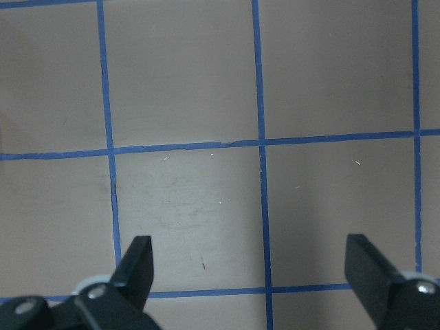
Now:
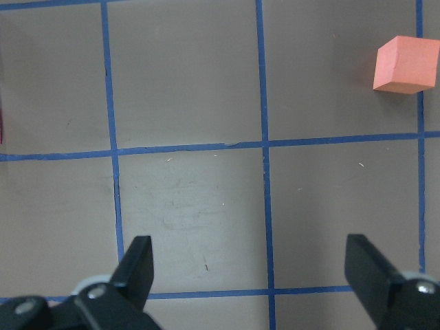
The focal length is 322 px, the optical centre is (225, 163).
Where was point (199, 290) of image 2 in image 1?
[196, 289]
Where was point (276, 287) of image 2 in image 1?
[273, 285]
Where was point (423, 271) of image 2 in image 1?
[419, 269]
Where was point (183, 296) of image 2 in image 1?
[180, 295]
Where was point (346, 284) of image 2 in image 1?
[344, 282]
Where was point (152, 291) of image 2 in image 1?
[151, 291]
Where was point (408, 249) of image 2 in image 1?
[405, 247]
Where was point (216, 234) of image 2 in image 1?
[213, 233]
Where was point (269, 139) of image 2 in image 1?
[266, 137]
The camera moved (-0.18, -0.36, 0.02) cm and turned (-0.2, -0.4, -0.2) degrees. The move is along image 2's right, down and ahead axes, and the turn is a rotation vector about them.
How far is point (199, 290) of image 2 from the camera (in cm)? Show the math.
Match in image 1: (196, 289)
Lens distortion: small
Without the rotation = (196, 289) rotated by (0.2, 0.4, 0.2) degrees = (198, 288)
Disparity in y = 288 - 290 = -2 px, too small to triangulate
Depth by eye ≈ 51.7 cm
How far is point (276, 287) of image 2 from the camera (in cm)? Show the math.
Match in image 1: (273, 285)
Lens distortion: small
Without the rotation = (273, 285) rotated by (0.2, 0.4, 0.2) degrees = (275, 284)
Disparity in y = 284 - 287 = -3 px, too small to triangulate
Depth by eye ≈ 51.3 cm
